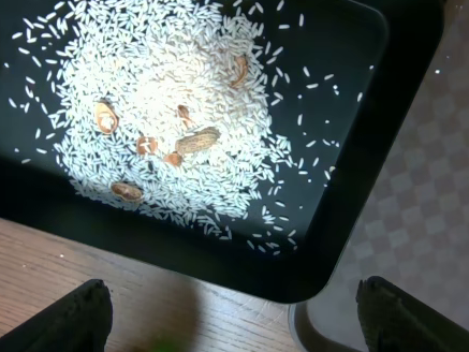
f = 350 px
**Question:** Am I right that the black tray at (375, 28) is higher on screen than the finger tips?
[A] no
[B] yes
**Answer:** B

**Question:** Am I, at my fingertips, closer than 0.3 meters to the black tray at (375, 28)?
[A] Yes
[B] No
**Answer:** A

